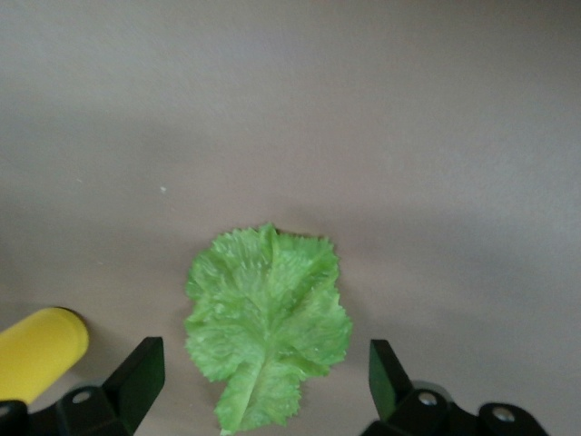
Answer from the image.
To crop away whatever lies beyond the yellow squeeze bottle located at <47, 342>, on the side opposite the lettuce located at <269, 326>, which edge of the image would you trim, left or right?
Left.
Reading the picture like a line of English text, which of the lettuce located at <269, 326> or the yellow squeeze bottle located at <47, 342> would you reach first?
The yellow squeeze bottle.
